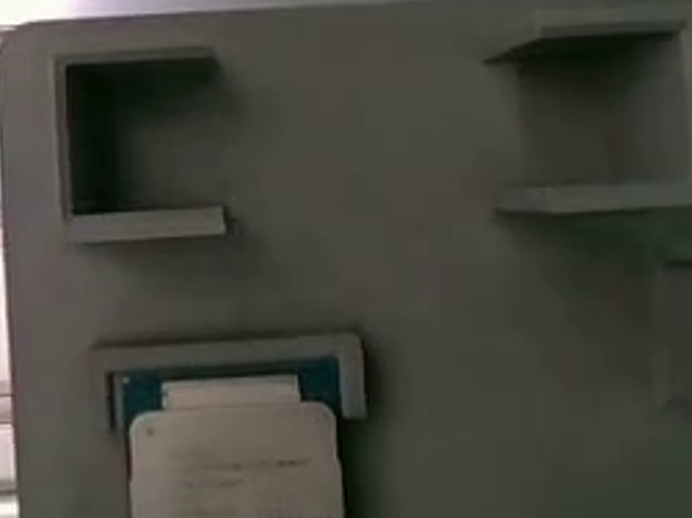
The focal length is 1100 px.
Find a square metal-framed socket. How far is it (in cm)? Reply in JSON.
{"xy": [610, 89], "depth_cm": 23.7}
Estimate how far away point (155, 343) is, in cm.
23.9
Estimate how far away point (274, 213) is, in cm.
24.1
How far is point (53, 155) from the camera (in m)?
0.20
